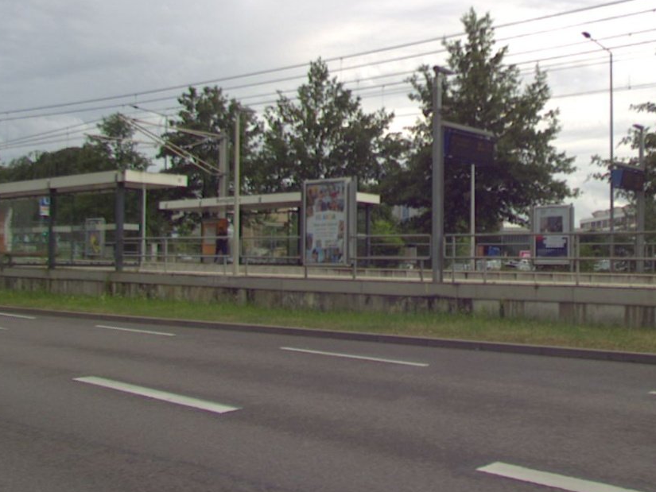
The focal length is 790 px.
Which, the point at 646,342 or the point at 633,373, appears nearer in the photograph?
the point at 633,373

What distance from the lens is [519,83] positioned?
43669 millimetres

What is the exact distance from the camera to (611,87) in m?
37.3

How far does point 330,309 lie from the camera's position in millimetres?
16748

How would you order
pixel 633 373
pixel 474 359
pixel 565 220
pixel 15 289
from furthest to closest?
pixel 15 289
pixel 565 220
pixel 474 359
pixel 633 373

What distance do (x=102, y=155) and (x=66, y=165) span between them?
1061 cm

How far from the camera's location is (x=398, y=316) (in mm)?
15011

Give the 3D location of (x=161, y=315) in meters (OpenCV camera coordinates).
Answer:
(-3.61, 1.49, 18.09)

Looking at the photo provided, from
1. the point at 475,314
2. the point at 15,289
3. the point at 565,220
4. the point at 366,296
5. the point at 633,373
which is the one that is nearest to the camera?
the point at 633,373

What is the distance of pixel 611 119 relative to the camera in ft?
122

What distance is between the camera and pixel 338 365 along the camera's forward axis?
417 inches

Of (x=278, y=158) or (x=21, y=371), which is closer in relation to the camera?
(x=21, y=371)

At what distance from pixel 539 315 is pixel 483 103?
28759 millimetres

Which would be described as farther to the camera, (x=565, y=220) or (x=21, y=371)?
(x=565, y=220)

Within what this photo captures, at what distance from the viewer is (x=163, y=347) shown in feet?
43.2

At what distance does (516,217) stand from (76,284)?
1120 inches

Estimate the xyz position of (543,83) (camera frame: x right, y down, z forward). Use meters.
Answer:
(11.88, -8.70, 42.41)

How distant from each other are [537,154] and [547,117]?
323cm

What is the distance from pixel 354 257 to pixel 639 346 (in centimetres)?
758

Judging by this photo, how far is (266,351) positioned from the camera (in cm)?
1216

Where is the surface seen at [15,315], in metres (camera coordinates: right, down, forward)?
(-7.60, 1.67, 20.70)

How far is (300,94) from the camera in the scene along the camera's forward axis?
51.0 m

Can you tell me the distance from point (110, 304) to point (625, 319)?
13465mm
